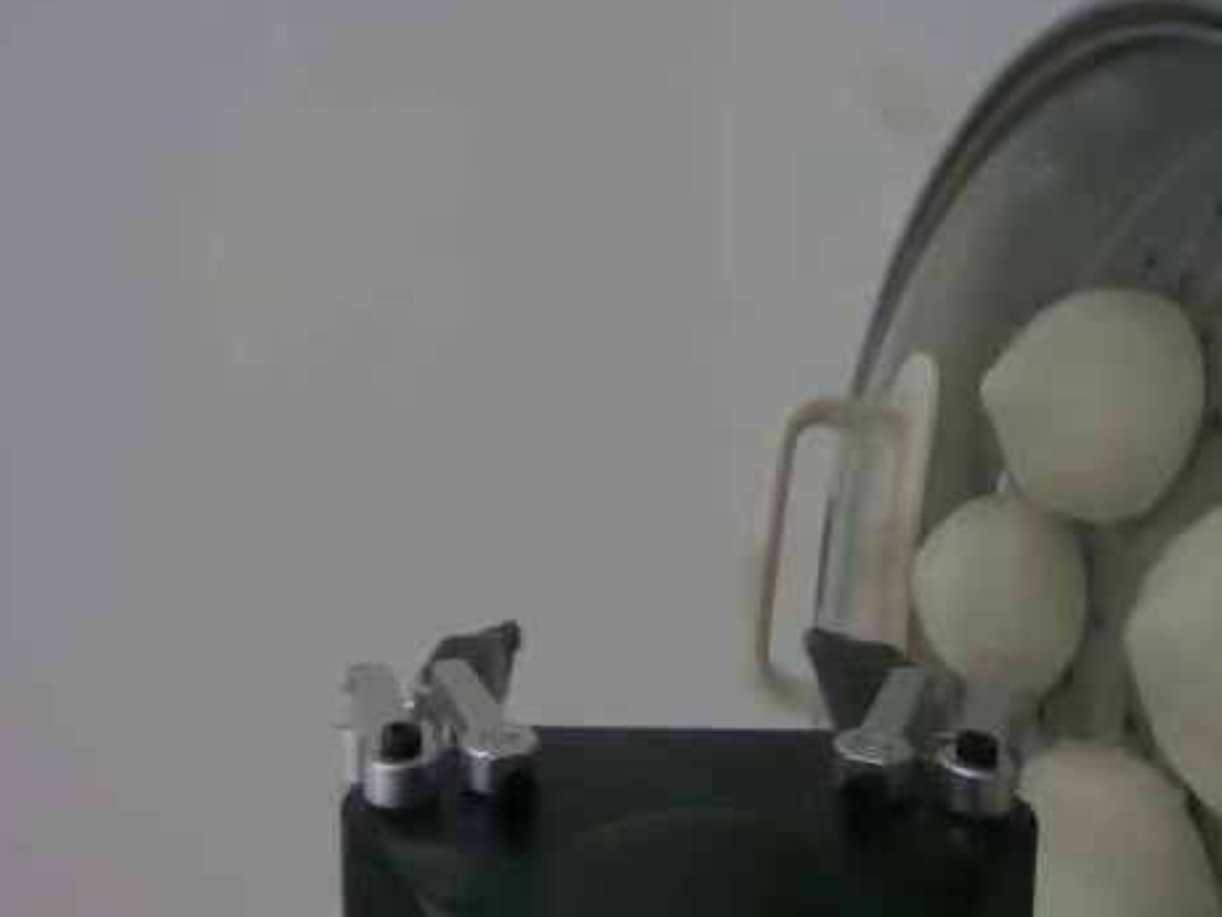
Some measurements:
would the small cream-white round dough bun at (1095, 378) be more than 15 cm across nope
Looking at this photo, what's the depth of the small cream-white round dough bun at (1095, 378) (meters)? 0.269
